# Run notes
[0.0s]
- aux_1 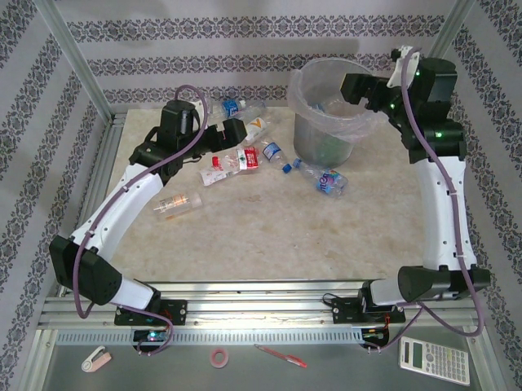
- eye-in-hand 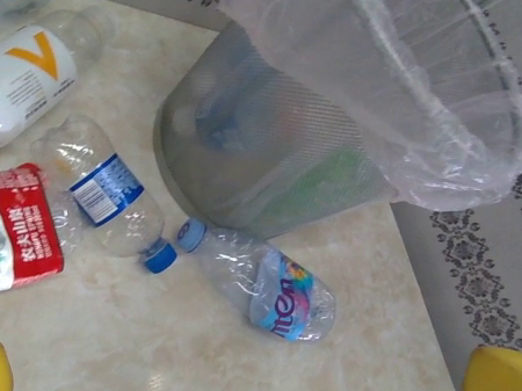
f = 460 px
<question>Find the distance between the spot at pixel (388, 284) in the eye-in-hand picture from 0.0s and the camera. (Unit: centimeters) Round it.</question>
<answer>Around 69cm</answer>
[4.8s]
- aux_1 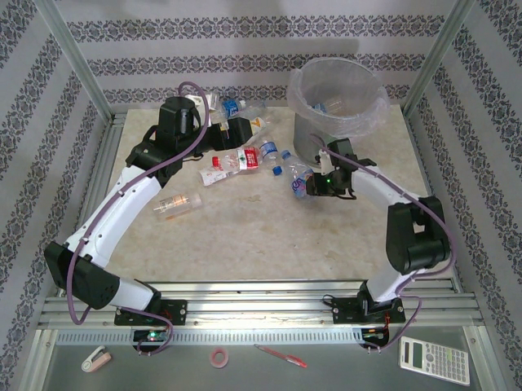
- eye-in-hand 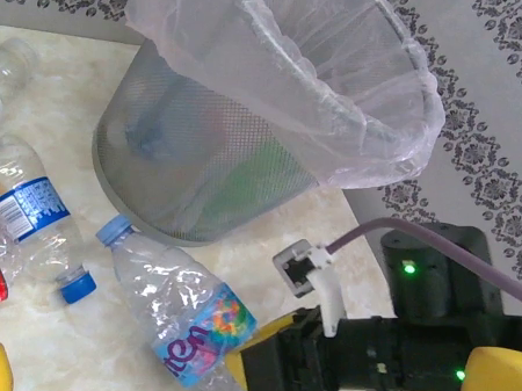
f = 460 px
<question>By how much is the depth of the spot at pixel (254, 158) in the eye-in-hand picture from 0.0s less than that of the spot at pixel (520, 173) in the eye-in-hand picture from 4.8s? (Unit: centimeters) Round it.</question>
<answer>26cm</answer>
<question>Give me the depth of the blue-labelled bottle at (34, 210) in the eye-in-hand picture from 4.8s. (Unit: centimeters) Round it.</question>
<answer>Around 38cm</answer>
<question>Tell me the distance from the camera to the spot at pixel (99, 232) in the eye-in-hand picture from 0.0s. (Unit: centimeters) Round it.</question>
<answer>Around 39cm</answer>
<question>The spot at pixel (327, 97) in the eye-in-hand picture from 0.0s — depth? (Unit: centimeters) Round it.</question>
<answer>Around 32cm</answer>
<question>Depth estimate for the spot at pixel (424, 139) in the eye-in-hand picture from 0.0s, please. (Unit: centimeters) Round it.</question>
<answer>Around 30cm</answer>
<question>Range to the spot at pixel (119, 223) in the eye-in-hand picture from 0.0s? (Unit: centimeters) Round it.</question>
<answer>Around 39cm</answer>
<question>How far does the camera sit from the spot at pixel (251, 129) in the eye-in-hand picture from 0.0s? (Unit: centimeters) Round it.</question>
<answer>Around 39cm</answer>
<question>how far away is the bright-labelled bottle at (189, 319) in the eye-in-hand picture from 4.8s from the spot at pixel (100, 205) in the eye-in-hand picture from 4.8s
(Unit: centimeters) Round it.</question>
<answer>Around 17cm</answer>
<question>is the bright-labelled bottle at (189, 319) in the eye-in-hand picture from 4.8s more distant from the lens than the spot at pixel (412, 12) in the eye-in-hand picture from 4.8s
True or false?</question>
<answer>False</answer>
